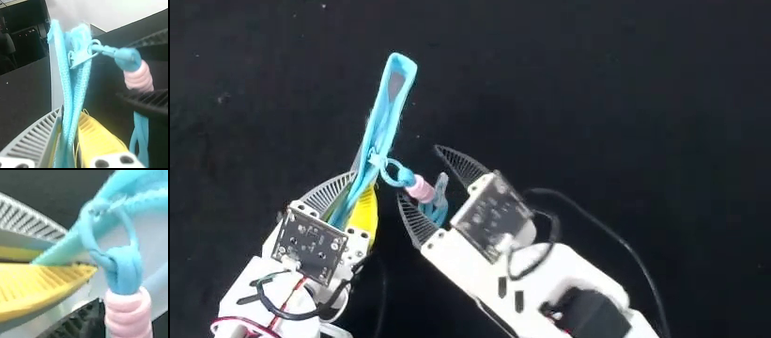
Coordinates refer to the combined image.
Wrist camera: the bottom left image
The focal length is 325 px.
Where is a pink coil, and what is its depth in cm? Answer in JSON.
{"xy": [129, 331], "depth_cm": 11.9}
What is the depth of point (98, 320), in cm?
12.4
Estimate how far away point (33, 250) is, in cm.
17.2
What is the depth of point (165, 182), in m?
0.151
